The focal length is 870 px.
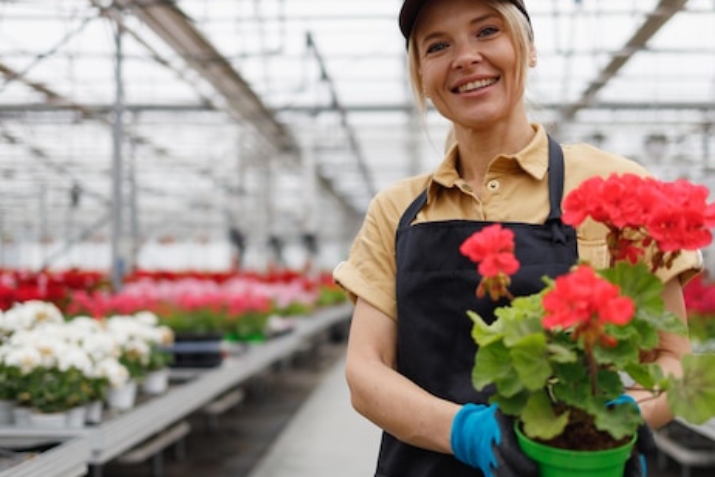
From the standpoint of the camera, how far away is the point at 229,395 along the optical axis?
5678mm

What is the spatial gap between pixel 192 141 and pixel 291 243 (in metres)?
14.5

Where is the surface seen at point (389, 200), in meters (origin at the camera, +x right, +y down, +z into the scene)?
(0.05, -0.06, 1.28)

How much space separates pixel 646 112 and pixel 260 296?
8.71 metres

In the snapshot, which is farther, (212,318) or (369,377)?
(212,318)

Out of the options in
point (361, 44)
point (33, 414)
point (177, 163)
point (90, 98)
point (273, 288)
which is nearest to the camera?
point (33, 414)

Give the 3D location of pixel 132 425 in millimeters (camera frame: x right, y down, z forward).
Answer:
(-835, 692, 3215)

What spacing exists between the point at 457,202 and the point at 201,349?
152 inches

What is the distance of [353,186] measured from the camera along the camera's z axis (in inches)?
1058

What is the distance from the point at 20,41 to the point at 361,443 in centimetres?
637

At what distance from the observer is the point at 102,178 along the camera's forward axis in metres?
21.4

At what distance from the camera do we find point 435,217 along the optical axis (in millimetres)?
1219

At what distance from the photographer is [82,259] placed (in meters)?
30.5

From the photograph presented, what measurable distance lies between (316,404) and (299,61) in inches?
196

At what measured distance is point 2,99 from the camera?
1147 cm

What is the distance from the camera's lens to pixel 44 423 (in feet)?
9.92

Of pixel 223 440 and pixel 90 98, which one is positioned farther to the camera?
pixel 90 98

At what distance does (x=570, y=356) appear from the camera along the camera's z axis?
0.86m

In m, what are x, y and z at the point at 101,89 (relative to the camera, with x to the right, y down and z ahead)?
(-3.49, -2.03, 11.94)

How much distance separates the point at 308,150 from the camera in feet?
37.9

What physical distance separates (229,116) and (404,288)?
347 inches

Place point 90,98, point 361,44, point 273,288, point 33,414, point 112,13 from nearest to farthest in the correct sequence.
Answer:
point 33,414, point 112,13, point 273,288, point 361,44, point 90,98

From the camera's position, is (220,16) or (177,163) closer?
(220,16)
